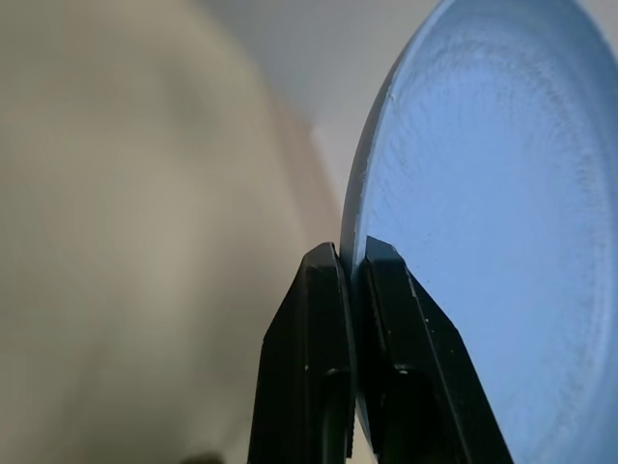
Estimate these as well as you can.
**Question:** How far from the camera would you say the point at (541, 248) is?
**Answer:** ~165 mm

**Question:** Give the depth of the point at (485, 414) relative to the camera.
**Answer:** ~58 mm

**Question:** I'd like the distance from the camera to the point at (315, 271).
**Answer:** ~75 mm

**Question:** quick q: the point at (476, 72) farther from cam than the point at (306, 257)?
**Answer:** yes

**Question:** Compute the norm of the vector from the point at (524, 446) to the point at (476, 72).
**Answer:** ~143 mm

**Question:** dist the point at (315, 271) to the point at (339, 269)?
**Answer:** ~6 mm

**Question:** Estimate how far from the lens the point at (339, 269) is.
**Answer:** ~79 mm

